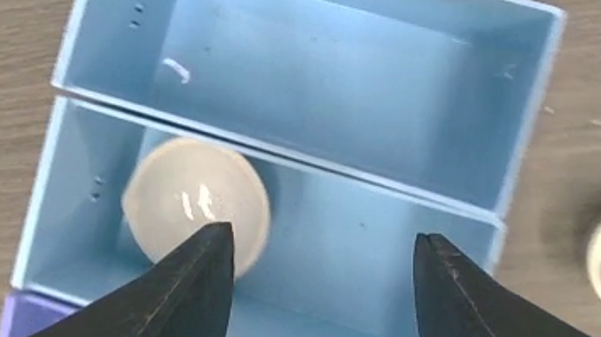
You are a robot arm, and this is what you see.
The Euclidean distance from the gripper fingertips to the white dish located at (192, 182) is 14.8 cm.
